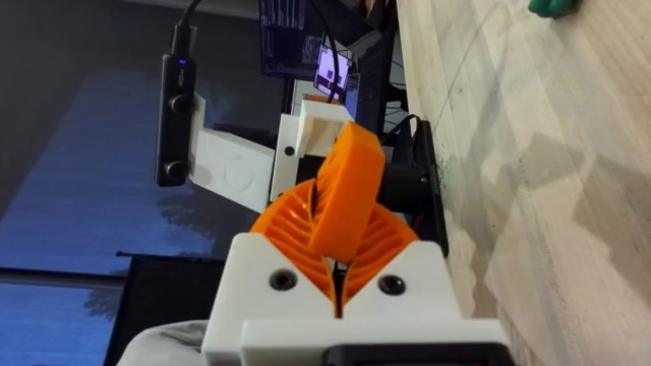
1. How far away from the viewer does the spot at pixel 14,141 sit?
About 2.3 m.
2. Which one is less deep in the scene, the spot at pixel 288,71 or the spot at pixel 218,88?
The spot at pixel 288,71.
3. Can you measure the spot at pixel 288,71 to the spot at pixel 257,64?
About 0.8 m.
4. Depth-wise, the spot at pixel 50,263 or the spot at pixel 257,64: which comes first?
The spot at pixel 50,263.
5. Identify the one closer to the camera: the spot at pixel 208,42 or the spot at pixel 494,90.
The spot at pixel 494,90.
